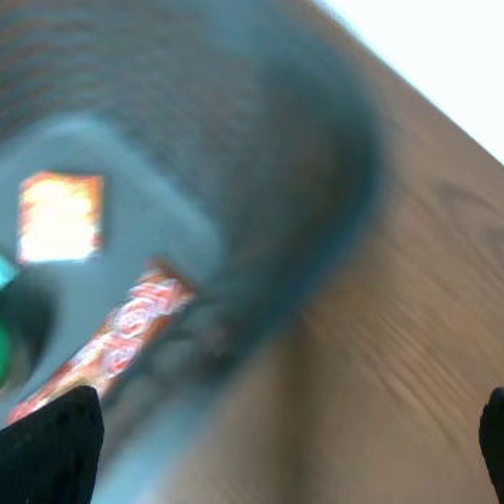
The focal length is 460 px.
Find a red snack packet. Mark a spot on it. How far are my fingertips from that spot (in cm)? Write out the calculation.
Where the fingertips would meet: pixel (284, 412), depth ≈ 9.5 cm
Red snack packet: pixel (161, 292), depth ≈ 41.6 cm
Ahead = object depth - fingertip depth = 41.6 - 9.5 = 32.1 cm
Right of the fingertips ≈ -11.4 cm
Down from the fingertips ≈ 0.5 cm
Distance = sqrt(ahead^2 + right^2 + down^2) = sqrt(32.1^2 + (-11.4)^2 + 0.5^2) = 34.1 cm
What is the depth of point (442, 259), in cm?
56.3
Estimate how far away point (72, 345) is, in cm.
39.3
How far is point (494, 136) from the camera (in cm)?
59.2
